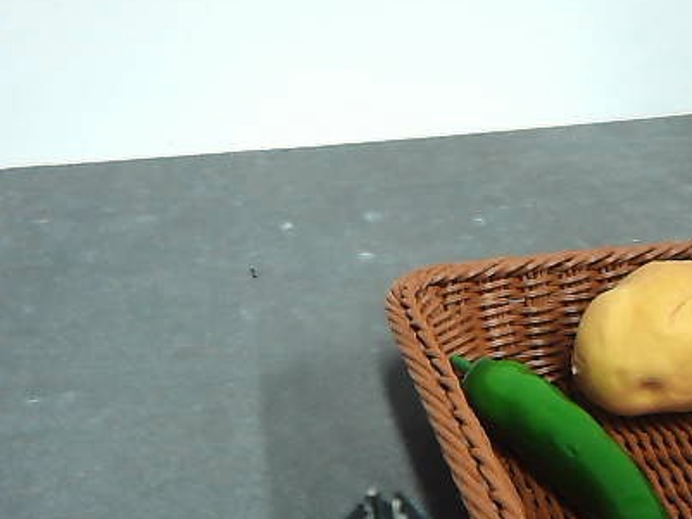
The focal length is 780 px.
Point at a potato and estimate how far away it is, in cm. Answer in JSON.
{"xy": [684, 333], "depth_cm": 30.7}
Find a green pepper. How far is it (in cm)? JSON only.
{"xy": [527, 412], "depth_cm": 30.2}
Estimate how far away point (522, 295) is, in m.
0.367
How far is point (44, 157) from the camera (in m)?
0.704
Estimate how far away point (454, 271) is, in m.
0.358
